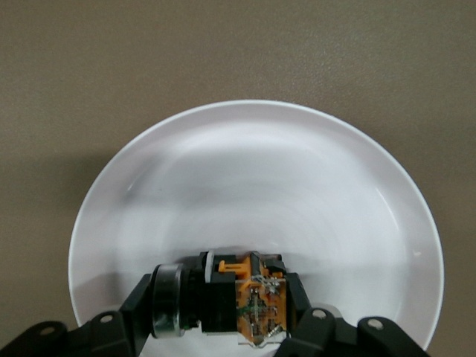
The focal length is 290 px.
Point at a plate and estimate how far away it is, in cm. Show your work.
Location: (236, 176)
Edge pixels: (82, 206), (436, 229)
Span in the image = sqrt((436 - 82)**2 + (229 - 206)**2) = 355 px
Actual span ~ 16.8 cm
Depth = focal length * actual span / span in the image = 290 * 16.8 / 355 = 13.7 cm
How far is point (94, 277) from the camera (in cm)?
15.4
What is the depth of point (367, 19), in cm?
13.6
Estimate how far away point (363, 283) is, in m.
0.155
